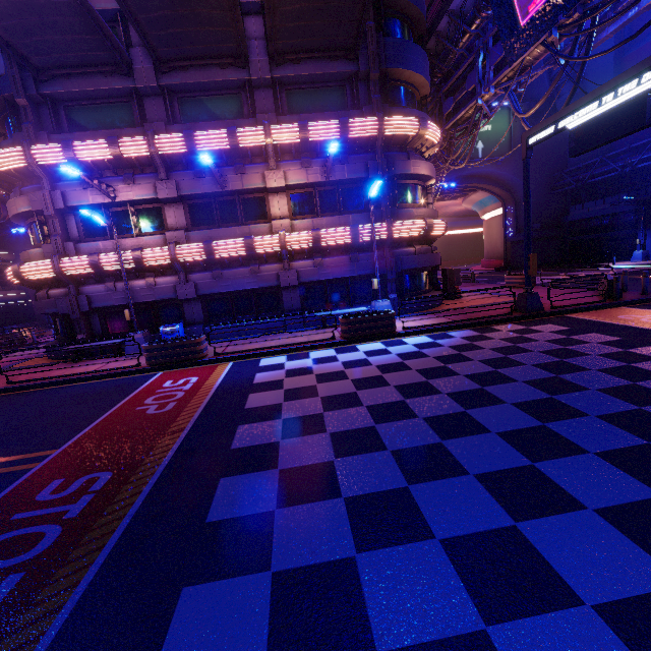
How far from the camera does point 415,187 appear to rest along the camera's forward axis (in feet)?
57.9

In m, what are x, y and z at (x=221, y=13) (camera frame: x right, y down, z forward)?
(-3.90, -11.67, 12.19)

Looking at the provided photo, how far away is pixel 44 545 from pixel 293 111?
17.8 metres

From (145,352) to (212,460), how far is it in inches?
326

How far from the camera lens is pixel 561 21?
39.0ft

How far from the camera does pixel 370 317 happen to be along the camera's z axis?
42.4 feet

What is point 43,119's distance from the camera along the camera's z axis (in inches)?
573

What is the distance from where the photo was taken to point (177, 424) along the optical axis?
24.2 feet

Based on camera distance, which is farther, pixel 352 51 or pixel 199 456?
pixel 352 51

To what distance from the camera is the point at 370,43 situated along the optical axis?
582 inches

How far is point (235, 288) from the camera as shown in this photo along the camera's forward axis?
16172 millimetres

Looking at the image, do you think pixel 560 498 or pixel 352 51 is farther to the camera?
pixel 352 51

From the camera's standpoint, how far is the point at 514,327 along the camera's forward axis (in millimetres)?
12555

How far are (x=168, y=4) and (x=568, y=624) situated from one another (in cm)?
1802

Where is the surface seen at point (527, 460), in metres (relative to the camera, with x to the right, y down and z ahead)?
(2.92, 1.95, 4.71)

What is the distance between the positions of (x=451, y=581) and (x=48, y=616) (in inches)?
157

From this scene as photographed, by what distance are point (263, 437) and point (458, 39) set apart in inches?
910

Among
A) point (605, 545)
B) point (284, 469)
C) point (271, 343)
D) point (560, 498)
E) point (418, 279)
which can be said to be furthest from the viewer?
point (418, 279)

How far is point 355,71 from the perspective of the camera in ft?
50.1

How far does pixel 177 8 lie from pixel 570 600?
59.2 feet

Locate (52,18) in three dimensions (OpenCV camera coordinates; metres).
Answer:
(-9.67, -10.86, 11.52)

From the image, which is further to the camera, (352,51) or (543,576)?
(352,51)

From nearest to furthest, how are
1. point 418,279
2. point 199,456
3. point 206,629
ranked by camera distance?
1. point 206,629
2. point 199,456
3. point 418,279
